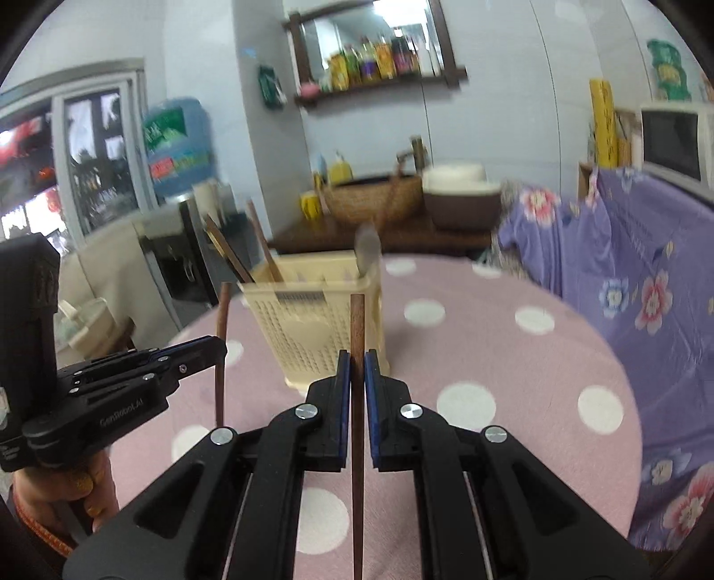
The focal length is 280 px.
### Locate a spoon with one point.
(368, 249)

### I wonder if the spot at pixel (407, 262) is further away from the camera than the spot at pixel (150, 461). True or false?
true

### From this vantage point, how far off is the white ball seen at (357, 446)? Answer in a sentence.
I can't see the white ball here.

